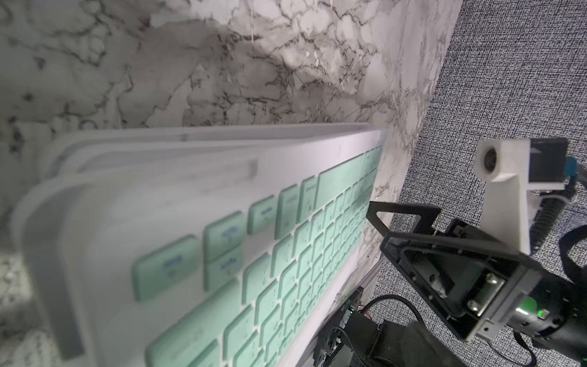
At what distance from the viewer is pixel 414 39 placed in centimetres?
34.6

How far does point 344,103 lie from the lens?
0.748 ft

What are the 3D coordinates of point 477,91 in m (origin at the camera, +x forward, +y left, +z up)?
(0.593, -0.434, 0.202)

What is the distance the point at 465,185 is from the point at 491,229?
1.670ft

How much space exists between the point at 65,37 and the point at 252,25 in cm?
7.8

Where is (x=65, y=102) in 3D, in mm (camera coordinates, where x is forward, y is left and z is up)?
(73, 71, 23)

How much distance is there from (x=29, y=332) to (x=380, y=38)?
0.31 m

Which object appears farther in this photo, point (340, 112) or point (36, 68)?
point (340, 112)

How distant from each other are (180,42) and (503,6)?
0.76 m

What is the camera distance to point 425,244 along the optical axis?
16.8 centimetres

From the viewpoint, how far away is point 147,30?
8.7 cm

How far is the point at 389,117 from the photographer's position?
0.35m

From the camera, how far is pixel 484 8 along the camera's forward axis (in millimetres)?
580

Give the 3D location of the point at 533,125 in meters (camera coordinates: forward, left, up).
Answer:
(0.543, -0.523, 0.118)

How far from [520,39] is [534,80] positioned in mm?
88

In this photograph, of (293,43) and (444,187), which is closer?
(293,43)

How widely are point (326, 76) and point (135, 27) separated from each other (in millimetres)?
136

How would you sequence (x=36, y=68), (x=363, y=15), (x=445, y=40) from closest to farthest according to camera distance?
(x=36, y=68)
(x=363, y=15)
(x=445, y=40)

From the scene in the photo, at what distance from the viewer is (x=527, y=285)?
0.456 feet

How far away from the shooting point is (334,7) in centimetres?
17.5

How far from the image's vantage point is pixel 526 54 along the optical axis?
54.4 centimetres

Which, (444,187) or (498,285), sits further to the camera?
(444,187)

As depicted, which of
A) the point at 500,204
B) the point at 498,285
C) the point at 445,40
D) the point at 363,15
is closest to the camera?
the point at 498,285
